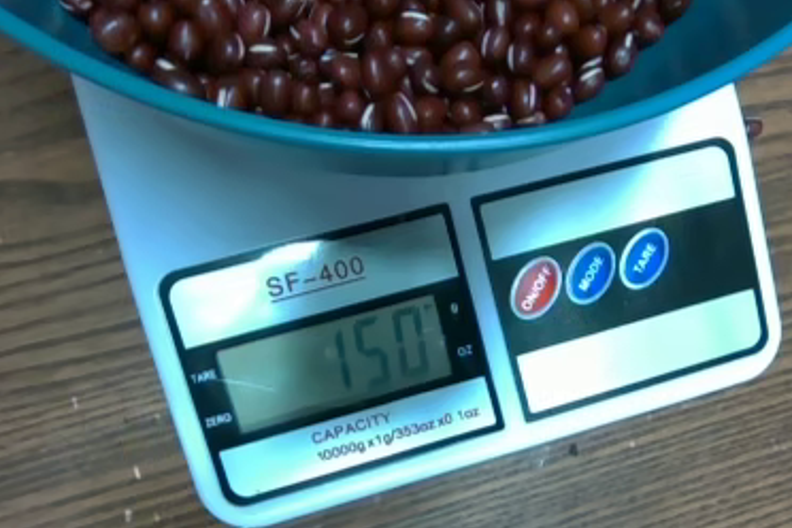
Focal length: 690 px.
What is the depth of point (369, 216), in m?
0.16
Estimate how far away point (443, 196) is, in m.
0.16
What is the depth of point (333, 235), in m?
0.16
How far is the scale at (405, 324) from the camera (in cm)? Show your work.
Actual size: about 15.1 cm
Edges: (138, 312), (746, 139)
Apparent size = sqrt((746 - 138)^2 + (312 - 139)^2) = 632 px
Distance from the camera = focal length * actual size / apparent size = 690 * 15.1 / 632 = 16.5 cm
